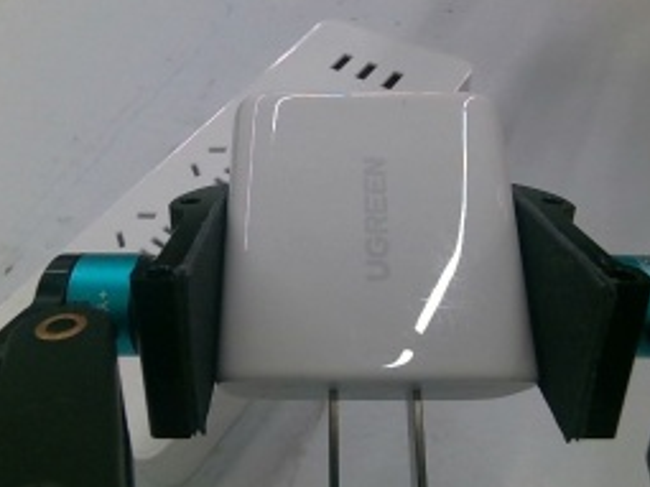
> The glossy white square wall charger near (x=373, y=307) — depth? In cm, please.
9.0 centimetres.
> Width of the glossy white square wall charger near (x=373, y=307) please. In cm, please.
4.9 centimetres.
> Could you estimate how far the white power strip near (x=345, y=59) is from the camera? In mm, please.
268 millimetres.
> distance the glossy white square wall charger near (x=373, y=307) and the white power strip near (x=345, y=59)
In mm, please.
201 millimetres.
